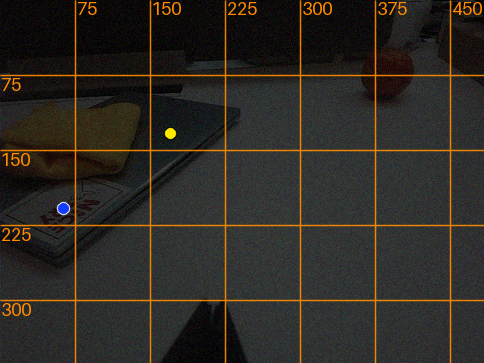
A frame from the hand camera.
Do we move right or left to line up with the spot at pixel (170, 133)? left
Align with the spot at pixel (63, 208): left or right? left
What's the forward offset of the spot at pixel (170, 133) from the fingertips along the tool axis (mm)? 360
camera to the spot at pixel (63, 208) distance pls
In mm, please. 333
